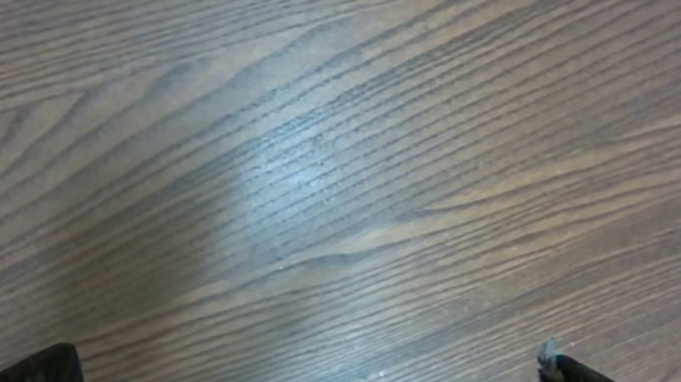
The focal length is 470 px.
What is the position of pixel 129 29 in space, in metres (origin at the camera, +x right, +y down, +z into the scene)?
(-0.112, -0.085, 0.245)

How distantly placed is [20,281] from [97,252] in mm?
40

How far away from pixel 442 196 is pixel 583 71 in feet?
0.413

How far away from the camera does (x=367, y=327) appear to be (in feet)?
0.895

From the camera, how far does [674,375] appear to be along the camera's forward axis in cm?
32.3

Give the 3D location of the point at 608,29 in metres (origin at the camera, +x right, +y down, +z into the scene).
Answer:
(0.172, -0.104, 0.313)

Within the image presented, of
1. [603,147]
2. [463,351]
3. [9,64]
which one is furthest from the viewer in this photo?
[603,147]

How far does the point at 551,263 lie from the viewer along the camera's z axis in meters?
0.302

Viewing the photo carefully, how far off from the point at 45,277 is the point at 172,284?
0.210ft

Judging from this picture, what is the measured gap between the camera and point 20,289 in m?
0.230

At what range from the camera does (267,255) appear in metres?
0.260

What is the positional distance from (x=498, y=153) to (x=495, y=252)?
0.061 metres

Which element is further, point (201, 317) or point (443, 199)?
point (443, 199)

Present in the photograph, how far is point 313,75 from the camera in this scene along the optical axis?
0.878ft

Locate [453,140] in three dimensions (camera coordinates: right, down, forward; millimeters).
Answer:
(68, -30, 287)

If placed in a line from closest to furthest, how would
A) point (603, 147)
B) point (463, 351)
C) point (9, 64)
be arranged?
point (9, 64) < point (463, 351) < point (603, 147)

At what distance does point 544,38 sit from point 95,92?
26.6cm

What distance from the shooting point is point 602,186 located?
12.24 inches

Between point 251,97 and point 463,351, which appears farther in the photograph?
point 463,351

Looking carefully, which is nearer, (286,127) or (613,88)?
(286,127)

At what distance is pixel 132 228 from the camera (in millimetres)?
243

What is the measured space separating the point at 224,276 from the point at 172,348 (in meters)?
0.048

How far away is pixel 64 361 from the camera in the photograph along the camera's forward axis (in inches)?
3.32
